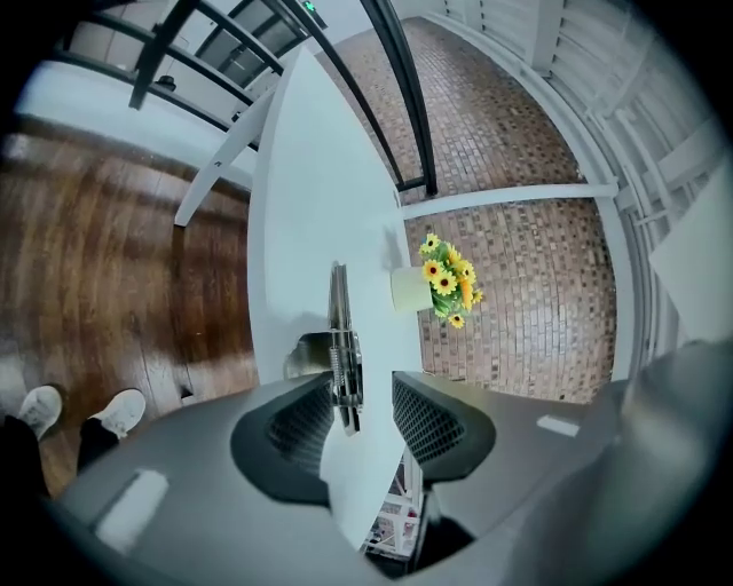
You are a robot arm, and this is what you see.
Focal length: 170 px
measured depth of the point at [288, 230] (cm): 12.2
the point at [323, 294] / the point at [343, 179] distance (cm): 16.9
the point at [433, 204] vs the point at [343, 179] farther: point at [433, 204]
more distant of the point at [397, 314] / the point at [306, 211]: point at [397, 314]
the point at [323, 294] distance to camera (cm): 15.2
camera range to the point at [502, 342] (cm): 99.0
